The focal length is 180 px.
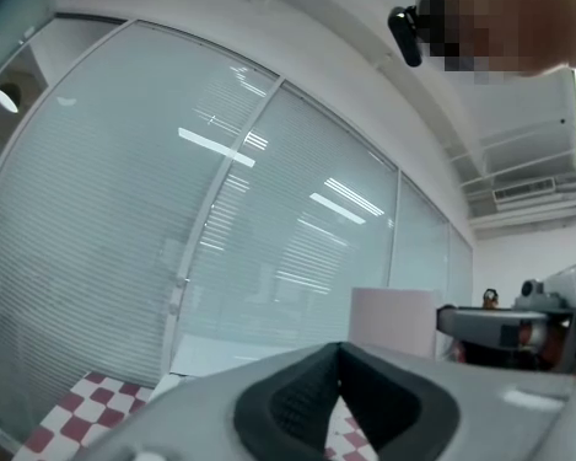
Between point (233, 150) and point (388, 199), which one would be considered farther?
point (388, 199)

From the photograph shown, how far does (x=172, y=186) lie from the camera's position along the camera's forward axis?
72.0 cm

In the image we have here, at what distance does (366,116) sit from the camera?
134.2cm

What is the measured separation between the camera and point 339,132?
1190 mm

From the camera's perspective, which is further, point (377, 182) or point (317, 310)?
point (377, 182)

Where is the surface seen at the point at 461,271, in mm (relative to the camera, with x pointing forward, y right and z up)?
(1729, 2242, -487)

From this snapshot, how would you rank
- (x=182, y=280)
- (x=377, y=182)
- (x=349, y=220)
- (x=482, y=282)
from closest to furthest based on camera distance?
(x=182, y=280)
(x=349, y=220)
(x=377, y=182)
(x=482, y=282)

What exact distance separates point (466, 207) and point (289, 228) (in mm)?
3112

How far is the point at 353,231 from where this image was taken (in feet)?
3.486

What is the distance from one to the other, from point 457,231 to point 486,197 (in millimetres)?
1354

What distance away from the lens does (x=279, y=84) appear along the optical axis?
3.360 feet

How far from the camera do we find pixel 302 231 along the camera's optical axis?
925 mm

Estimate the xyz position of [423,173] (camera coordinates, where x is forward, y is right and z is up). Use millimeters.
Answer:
(1592, 1371, 638)

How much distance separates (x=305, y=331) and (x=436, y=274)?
1499mm

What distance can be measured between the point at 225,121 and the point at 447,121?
2.668m

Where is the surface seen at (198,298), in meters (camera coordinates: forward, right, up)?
(0.679, -0.355, -0.251)

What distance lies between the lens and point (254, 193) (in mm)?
864

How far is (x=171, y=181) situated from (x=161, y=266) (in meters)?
0.332

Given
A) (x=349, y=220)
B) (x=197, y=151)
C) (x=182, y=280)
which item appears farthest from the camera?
(x=349, y=220)

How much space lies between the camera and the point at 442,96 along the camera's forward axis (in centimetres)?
138.7

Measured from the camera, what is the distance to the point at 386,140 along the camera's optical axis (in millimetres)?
1392

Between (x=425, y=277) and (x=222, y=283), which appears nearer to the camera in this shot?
(x=222, y=283)

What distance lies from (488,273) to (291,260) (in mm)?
3273
